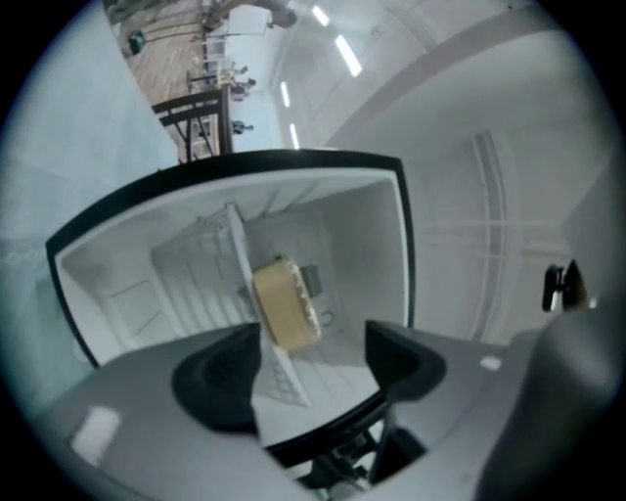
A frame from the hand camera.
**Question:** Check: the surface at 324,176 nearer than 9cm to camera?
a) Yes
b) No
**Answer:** b

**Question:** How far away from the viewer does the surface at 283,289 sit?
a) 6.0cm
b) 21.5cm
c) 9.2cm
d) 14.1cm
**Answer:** d

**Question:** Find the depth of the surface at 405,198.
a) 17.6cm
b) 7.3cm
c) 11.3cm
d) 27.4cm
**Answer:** a

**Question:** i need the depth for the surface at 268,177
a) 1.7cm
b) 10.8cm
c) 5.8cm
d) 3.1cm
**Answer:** b

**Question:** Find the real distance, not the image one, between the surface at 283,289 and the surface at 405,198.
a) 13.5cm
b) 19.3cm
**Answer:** b

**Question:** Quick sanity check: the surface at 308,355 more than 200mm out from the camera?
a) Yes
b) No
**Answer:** a

